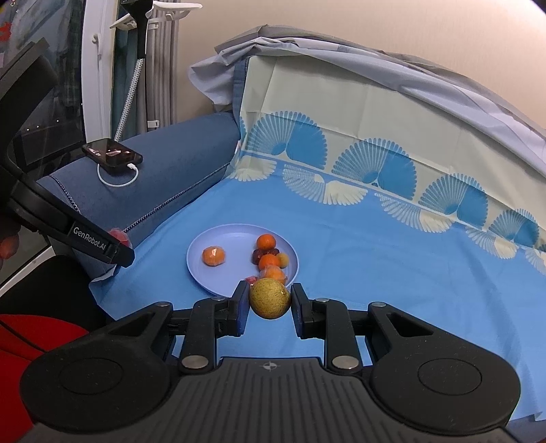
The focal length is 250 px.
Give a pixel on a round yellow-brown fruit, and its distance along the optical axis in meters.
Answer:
(270, 297), 0.119 meters

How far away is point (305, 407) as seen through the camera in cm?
4.2

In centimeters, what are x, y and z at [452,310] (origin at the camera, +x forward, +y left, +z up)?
(38.7, -35.2, -16.0)

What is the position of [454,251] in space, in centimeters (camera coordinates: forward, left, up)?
(54.6, -48.1, -6.1)

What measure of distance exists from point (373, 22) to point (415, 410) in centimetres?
102.7

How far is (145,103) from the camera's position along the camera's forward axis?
870mm

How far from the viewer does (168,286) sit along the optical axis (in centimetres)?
38.8

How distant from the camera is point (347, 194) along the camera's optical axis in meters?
0.72

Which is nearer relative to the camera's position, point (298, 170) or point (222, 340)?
point (222, 340)

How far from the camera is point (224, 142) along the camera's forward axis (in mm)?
723

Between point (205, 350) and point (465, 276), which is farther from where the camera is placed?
point (465, 276)

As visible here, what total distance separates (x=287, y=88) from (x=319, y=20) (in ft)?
1.15

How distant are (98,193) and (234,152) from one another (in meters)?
0.50

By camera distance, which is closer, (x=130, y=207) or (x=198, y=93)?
(x=130, y=207)

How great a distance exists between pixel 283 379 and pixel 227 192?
647mm

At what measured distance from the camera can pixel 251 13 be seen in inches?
29.85

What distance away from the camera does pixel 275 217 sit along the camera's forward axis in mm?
607

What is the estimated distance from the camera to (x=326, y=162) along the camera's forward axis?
767 millimetres
